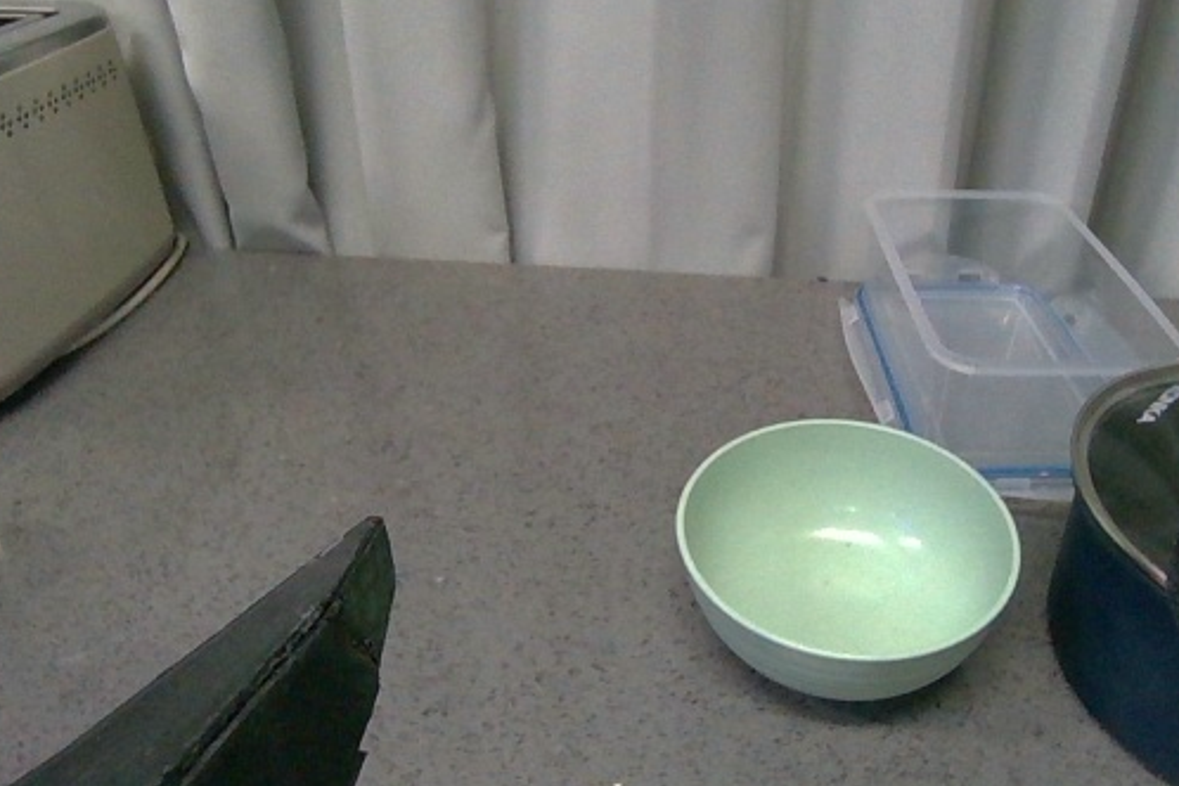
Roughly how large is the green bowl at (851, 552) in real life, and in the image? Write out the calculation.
Real size ≈ 13.3 cm
Edges: (704, 462), (976, 643)
Size in pixels = √((976 - 704)² + (643 - 462)²) = 327 px
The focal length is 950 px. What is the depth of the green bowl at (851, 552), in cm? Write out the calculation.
Distance = focal length × real size / size in pixels = 950 × 13.3 / 327 = 38.6 cm
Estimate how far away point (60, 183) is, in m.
0.569
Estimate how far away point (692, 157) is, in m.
0.641
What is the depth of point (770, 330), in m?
0.626
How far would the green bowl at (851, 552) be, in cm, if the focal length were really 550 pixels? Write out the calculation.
Distance = focal length × real size / size in pixels = 550 × 13.3 / 327 = 22.4 cm
